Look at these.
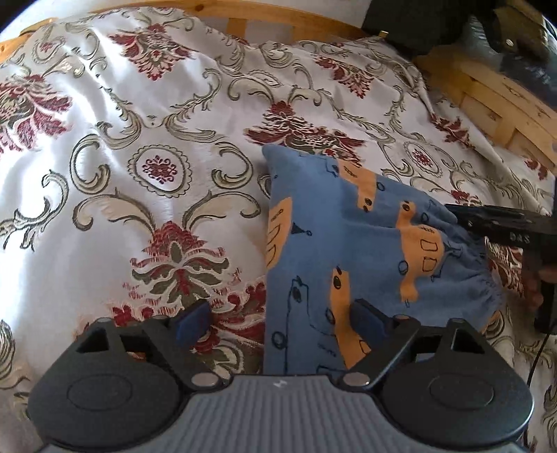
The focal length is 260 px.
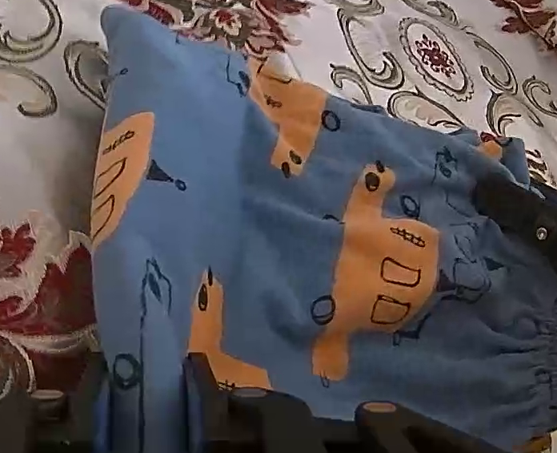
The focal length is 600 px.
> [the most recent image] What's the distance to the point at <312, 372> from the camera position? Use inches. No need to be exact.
8 inches
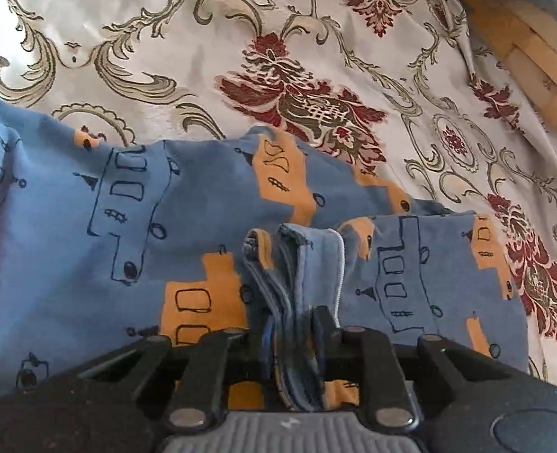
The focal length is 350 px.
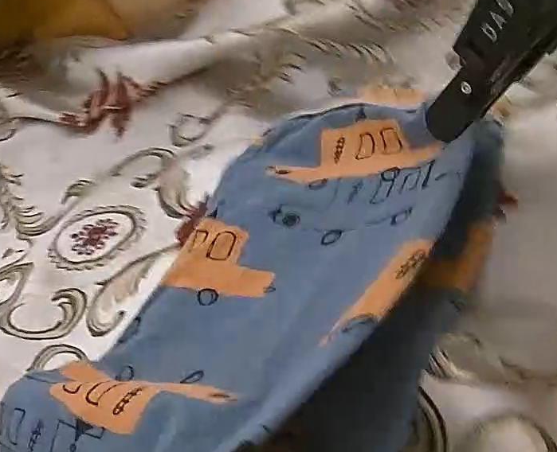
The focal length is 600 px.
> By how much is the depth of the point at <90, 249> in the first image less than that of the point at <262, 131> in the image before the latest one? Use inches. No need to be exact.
3 inches
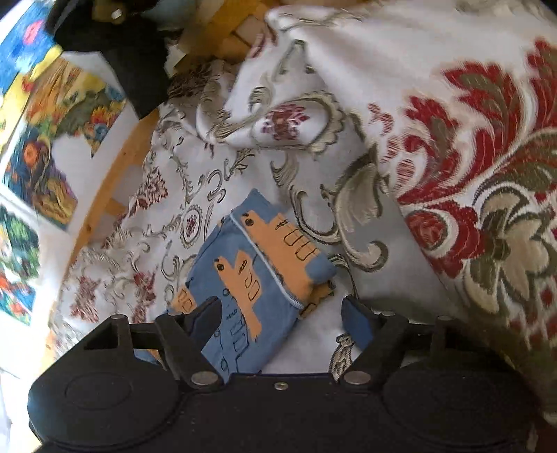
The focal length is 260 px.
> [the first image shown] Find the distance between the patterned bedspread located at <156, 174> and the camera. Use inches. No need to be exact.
9 inches
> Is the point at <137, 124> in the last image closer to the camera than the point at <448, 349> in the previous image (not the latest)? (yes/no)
No
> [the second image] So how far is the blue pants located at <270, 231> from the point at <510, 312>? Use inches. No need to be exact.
4 inches
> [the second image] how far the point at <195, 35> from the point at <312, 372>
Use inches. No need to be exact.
9 inches
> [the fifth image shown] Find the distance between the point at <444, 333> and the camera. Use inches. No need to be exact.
3 inches
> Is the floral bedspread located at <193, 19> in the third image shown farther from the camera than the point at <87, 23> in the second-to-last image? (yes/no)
No
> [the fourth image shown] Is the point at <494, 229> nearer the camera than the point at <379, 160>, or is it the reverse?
The point at <494, 229>
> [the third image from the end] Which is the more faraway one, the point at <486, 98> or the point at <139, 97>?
The point at <486, 98>
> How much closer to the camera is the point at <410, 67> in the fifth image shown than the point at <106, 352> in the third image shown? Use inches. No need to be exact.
2 inches
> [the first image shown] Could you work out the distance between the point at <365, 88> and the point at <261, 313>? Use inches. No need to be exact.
20 inches
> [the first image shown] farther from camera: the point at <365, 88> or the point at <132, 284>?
The point at <365, 88>
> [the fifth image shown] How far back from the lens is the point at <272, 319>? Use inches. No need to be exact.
6 inches
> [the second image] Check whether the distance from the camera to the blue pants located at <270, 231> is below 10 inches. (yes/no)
Yes
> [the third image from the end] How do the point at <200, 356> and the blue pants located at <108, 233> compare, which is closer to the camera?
The point at <200, 356>
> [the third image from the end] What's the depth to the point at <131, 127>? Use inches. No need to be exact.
8 inches
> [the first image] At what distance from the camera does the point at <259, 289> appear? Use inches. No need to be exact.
7 inches
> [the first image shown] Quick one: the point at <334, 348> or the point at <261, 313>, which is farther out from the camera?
The point at <261, 313>
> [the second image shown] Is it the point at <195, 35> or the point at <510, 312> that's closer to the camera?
The point at <510, 312>
